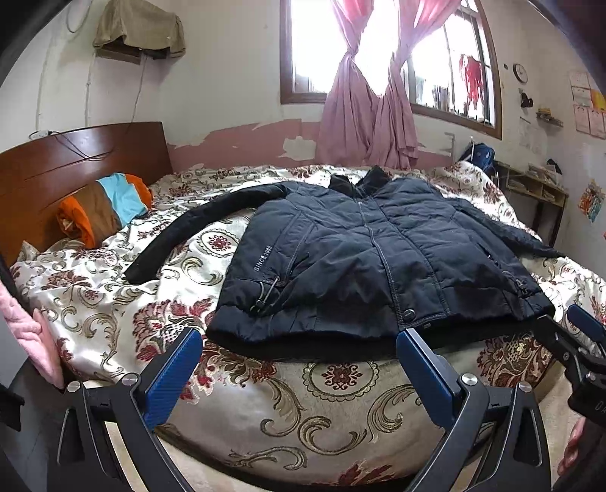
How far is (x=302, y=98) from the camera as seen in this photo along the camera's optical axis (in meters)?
1.26

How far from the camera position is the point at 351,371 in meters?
0.24

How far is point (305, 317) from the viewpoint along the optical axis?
0.25 meters

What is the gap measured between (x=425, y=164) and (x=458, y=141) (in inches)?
14.36

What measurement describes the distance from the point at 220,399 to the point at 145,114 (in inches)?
68.82

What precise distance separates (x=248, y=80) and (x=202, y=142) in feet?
1.82

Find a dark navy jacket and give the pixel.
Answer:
[379, 261]

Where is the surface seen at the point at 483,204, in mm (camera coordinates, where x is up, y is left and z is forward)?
(321, -1001, 947)

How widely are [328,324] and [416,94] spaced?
5.773ft

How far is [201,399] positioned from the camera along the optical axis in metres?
0.19

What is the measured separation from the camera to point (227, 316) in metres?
0.25

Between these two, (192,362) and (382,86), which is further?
(382,86)

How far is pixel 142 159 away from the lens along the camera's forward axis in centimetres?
110.7

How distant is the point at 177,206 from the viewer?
0.91 metres

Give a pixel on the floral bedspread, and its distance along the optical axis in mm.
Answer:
[265, 390], 221 mm

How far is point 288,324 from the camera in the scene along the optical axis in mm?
245

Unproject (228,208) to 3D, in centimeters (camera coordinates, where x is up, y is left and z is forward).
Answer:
(11.8, 15.4, 47.9)

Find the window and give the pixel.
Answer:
(379,49)

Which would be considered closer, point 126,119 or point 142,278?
point 142,278

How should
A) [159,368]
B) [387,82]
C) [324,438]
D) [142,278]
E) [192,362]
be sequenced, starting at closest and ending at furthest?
[159,368], [192,362], [324,438], [142,278], [387,82]
